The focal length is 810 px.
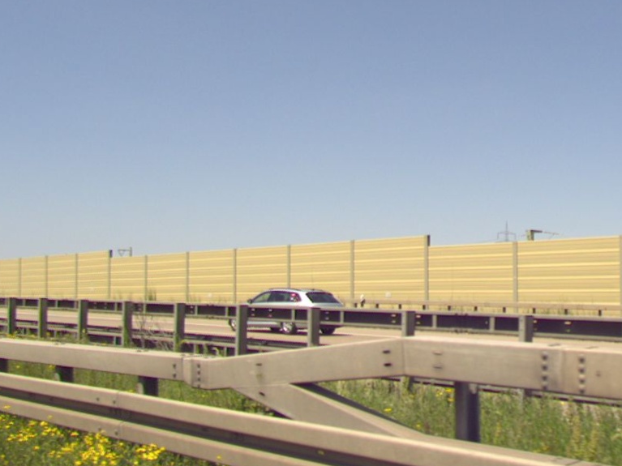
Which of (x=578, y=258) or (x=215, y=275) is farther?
(x=215, y=275)

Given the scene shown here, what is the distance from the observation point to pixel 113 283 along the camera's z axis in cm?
5906

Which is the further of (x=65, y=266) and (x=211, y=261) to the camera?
(x=65, y=266)

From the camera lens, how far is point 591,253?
29.8m

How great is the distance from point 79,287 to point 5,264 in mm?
13493

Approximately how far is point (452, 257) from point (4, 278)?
49416mm

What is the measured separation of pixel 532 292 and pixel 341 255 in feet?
38.4

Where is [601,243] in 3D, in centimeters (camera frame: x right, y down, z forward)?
(1104, 36, 2955)

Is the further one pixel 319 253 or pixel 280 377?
pixel 319 253

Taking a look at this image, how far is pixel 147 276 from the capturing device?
55519mm

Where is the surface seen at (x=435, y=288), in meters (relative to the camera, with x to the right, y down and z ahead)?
(5.60, 2.42, 36.02)

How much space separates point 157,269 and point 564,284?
30.8 meters

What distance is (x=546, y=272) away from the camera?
31.4 m

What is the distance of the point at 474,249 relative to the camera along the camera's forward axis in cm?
3433

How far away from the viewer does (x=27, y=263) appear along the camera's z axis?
69740 millimetres

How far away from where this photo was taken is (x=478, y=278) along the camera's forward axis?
34.1m

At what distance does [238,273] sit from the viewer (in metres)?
47.7

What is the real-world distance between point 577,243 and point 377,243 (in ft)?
37.0

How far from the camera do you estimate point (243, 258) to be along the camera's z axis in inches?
1868

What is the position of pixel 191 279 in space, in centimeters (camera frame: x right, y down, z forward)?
(-710, 279, 5144)

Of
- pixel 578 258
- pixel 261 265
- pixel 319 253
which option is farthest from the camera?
pixel 261 265

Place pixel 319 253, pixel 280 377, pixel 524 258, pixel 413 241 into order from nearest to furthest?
pixel 280 377 → pixel 524 258 → pixel 413 241 → pixel 319 253

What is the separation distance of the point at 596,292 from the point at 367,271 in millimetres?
12715
